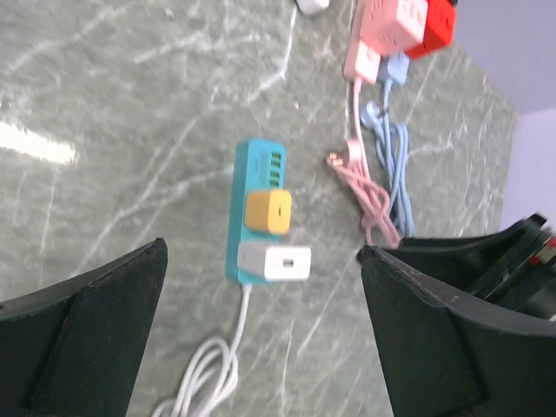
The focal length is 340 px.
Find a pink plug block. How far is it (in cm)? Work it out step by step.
Pixel: (393, 23)
Endpoints: (360, 27), (424, 27)
Span in the image = 424 - 360 = 64 px
True span: about 8.0 cm
Distance = focal length * true span / span in the image = 340 * 8.0 / 64 = 42.5 cm
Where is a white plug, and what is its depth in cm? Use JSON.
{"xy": [271, 261], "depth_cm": 31.5}
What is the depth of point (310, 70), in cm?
44.8
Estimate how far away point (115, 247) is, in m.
0.32
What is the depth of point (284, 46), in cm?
42.4
